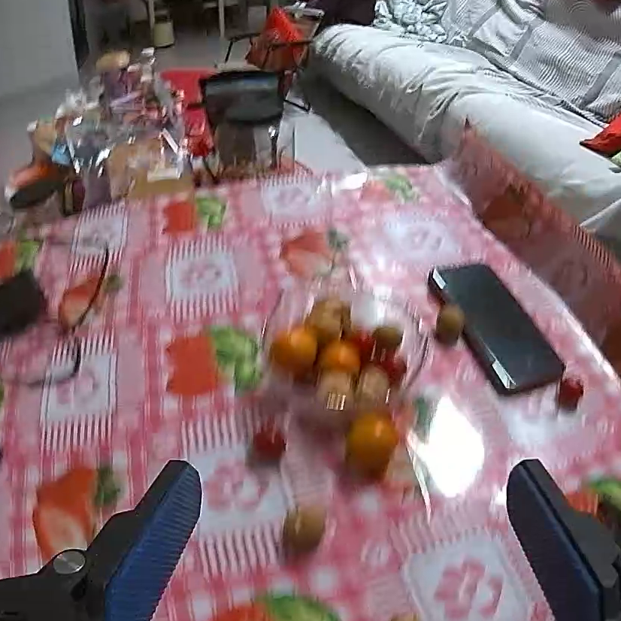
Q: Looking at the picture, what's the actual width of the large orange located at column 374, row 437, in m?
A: Looks like 0.033 metres.
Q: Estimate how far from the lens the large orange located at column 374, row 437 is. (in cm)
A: It's 30.4 centimetres away.
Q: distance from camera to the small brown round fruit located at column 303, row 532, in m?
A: The camera is 0.265 metres from the small brown round fruit located at column 303, row 532.
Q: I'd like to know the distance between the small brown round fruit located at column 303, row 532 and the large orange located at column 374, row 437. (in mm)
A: Roughly 79 millimetres.
